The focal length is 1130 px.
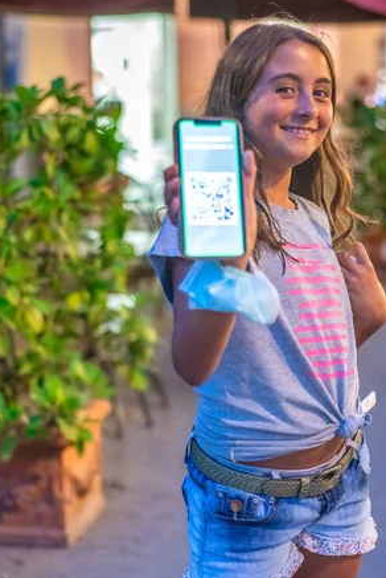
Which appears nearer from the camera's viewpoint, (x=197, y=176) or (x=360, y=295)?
(x=197, y=176)

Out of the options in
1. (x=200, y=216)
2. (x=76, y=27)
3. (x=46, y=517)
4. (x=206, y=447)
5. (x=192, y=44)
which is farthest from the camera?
(x=192, y=44)

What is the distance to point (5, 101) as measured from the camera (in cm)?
406

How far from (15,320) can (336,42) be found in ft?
40.6

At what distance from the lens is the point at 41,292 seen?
184 inches

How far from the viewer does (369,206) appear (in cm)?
1011

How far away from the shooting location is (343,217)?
7.97 feet

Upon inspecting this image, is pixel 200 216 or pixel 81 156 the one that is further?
pixel 81 156

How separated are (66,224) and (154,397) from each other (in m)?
2.45

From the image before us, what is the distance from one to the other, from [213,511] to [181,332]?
38 cm

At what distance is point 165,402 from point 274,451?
4113 mm

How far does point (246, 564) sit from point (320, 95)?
0.89 metres

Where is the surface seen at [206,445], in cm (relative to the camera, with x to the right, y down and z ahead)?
(3, 30, 218)

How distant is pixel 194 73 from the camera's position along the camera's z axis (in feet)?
44.3

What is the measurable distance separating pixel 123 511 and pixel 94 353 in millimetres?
704

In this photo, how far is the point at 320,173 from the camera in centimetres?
242

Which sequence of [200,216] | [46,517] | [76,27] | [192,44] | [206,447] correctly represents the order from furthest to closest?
[192,44] > [76,27] > [46,517] > [206,447] > [200,216]

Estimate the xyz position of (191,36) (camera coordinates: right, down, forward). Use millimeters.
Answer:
(-24, -3011, 13422)

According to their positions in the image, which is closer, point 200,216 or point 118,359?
point 200,216

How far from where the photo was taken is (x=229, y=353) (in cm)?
209

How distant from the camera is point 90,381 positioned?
4.10 metres

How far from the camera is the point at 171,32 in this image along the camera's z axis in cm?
1325

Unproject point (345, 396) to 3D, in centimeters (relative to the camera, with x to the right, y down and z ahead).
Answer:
(30, 21, 221)
